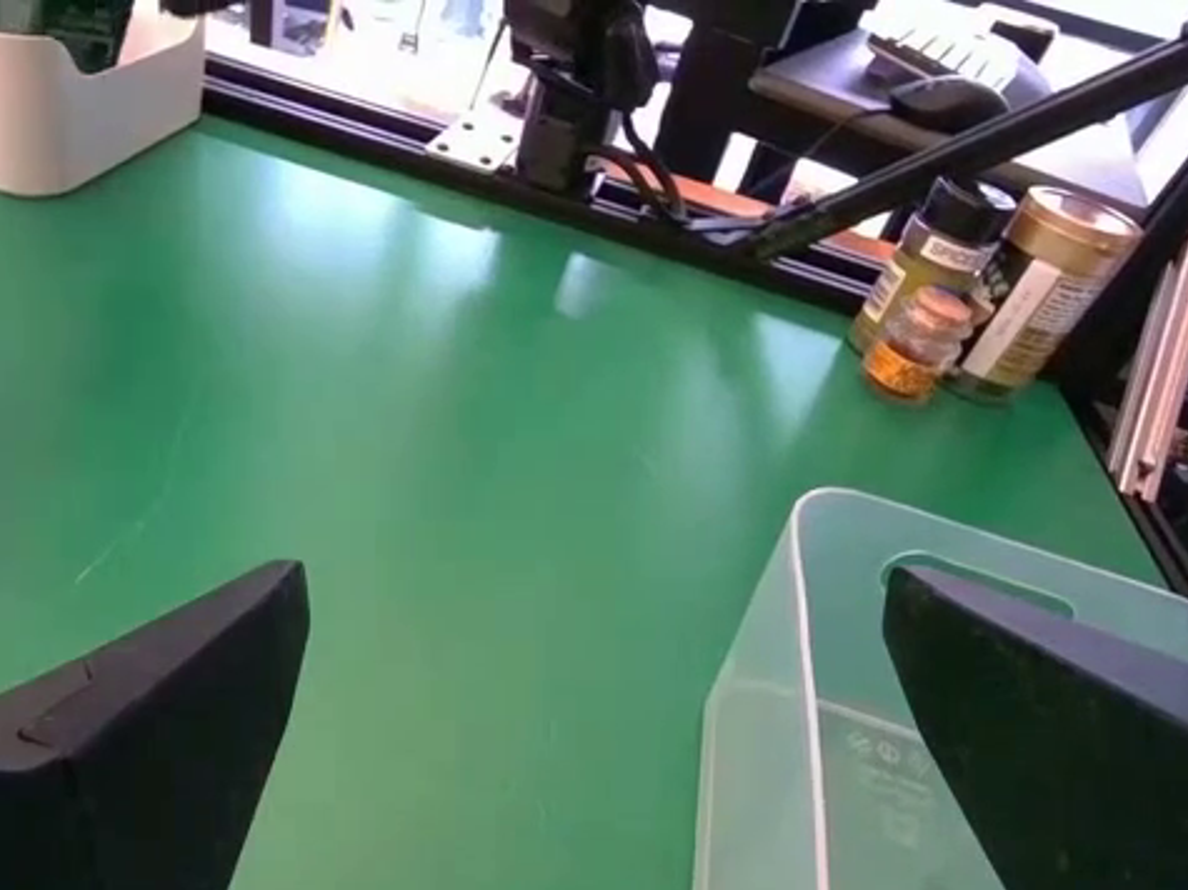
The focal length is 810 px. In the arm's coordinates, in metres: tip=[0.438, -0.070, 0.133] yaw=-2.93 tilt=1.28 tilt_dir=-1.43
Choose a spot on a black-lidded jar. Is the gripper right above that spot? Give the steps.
Black-lidded jar: at (954, 228)
Where the gripper would land: below the image
Gap right in the image ≈ 0.242 m
Gap up in the image ≈ 0.344 m
Image right, in the arm's axes = (cos(yaw), sin(yaw)) = (cos(-2.93), sin(-2.93)) = (-0.978, -0.210)
Image up, in the arm's axes = (-sin(yaw), cos(yaw)) = (0.210, -0.978)
Move = gap right · image right + gap up · image up = 0.242 · (-0.978, -0.210) + 0.344 · (0.210, -0.978) = (-0.164, -0.387) m
Goal = tip + move = (0.438, -0.070) + (-0.164, -0.387) = (0.274, -0.457) m
Distance to move = √((-0.164)² + (-0.387)²) = 0.420 m
Lined up (within 0.02 m)? 0.420 ≥ 0.02, so no
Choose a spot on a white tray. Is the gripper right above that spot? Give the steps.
White tray: at (31, 123)
Where the gripper would land: below the image
Gap right in the image ≈ -0.230 m
Gap up in the image ≈ 0.333 m
Image right, in the arm's axes = (cos(yaw), sin(yaw)) = (cos(-2.93), sin(-2.93)) = (-0.978, -0.210)
Image up, in the arm's axes = (-sin(yaw), cos(yaw)) = (0.210, -0.978)
Move = gap right · image right + gap up · image up = -0.230 · (-0.978, -0.210) + 0.333 · (0.210, -0.978) = (0.295, -0.277) m
Goal = tip + move = (0.438, -0.070) + (0.295, -0.277) = (0.733, -0.347) m
Distance to move = √(0.295² + (-0.277)²) = 0.405 m
Lined up (within 0.02 m)? 0.405 ≥ 0.02, so no
